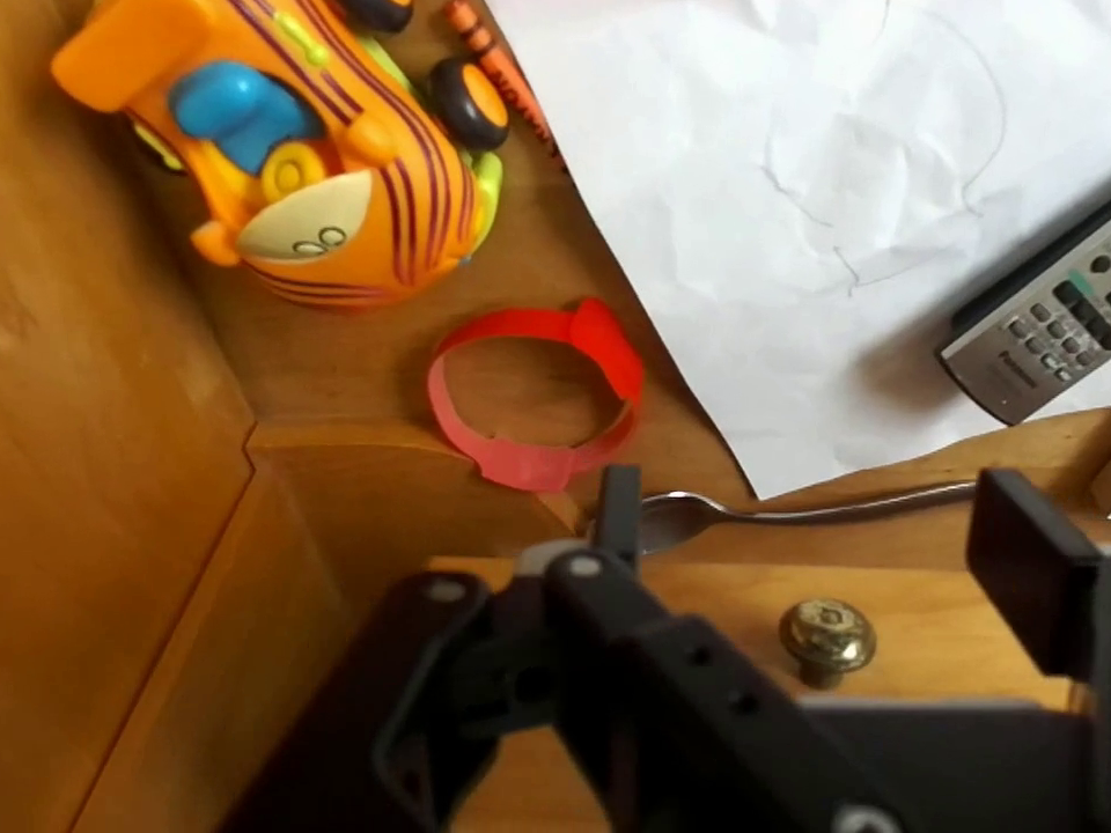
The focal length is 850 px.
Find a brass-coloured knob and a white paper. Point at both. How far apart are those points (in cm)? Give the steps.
Brass-coloured knob: at (830, 640), depth ≈ 19.2 cm
White paper: at (834, 152), depth ≈ 27.8 cm
Gap across the image ≈ 13.9 cm
Depth gap = 27.8 - 19.2 = 8.6 cm
Total distance = √(gap across the image² + depth gap²) = √(13.9² + 8.6²) = 16.3 cm
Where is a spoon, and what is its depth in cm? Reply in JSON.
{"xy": [681, 513], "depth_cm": 40.5}
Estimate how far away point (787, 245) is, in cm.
30.2
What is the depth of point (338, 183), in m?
0.230
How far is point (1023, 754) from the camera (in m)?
0.089
